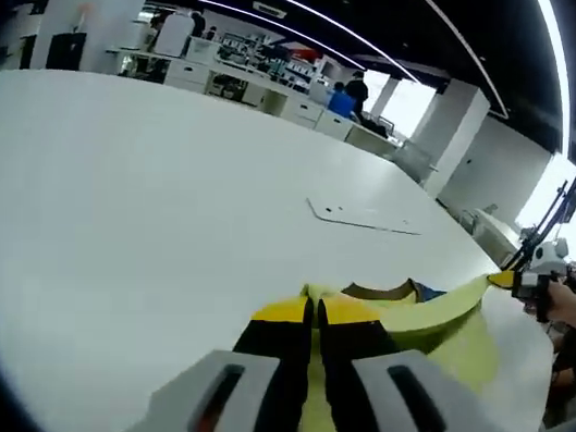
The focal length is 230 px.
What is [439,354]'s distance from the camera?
175 millimetres

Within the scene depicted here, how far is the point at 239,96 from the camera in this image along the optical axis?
419.3cm

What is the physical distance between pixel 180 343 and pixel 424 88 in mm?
6295

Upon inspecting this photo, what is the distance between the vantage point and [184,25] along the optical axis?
4.386 feet

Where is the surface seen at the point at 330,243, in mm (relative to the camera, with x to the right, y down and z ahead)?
(59, 38, 314)

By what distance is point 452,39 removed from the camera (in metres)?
1.986

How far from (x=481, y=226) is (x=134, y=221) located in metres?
2.837

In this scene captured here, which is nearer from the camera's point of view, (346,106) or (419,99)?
(346,106)

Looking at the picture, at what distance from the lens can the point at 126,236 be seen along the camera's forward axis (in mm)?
195

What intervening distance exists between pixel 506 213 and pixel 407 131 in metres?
3.044

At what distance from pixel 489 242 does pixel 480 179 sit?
9.064 ft

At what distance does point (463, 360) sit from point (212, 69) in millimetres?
2333

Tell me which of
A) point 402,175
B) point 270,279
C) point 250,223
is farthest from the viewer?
point 402,175

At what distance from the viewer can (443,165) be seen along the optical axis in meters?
3.445

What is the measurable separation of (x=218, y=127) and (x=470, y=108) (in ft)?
14.376

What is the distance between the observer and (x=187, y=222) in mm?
243

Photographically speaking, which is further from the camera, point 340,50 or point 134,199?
point 340,50

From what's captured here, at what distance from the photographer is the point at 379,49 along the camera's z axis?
151.88 inches

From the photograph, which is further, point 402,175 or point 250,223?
point 402,175

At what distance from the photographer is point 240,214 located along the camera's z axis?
11.42 inches

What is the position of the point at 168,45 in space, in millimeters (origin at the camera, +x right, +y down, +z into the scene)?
(-1124, -1468, 1400)

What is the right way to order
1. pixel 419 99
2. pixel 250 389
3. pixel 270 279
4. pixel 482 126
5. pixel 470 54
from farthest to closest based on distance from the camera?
pixel 419 99 > pixel 482 126 > pixel 470 54 > pixel 270 279 > pixel 250 389

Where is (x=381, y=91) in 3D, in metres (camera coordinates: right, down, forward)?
(2.571, -3.483, 5.363)
